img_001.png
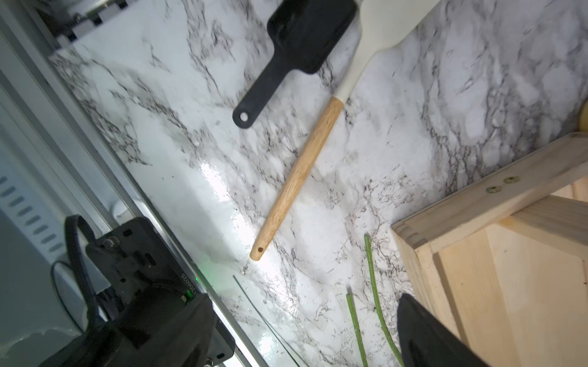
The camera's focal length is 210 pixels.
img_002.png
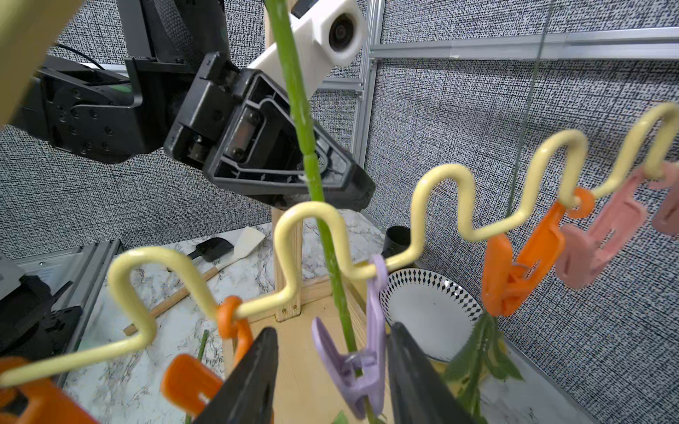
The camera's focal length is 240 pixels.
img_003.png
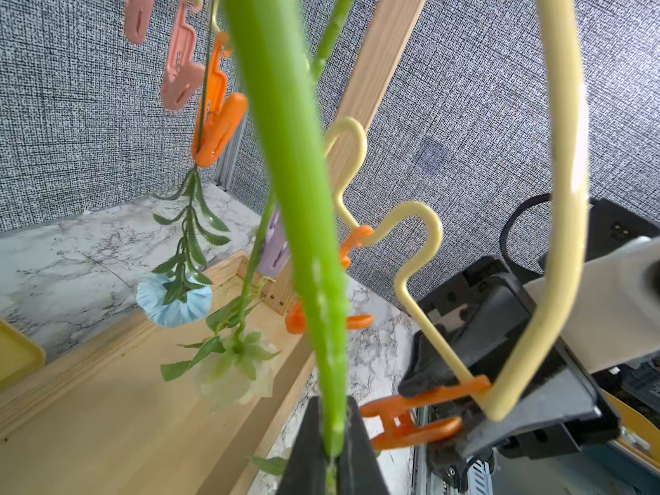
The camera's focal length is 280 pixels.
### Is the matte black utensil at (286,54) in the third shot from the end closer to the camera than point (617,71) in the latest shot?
yes

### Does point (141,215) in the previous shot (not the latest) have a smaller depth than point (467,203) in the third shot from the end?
no

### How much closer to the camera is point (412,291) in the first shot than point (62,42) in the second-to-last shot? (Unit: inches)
7.6 inches

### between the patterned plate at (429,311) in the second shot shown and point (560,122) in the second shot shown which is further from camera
the patterned plate at (429,311) in the second shot shown

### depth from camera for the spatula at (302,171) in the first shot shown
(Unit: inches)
8.0 inches

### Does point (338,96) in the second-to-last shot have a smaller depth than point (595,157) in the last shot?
no

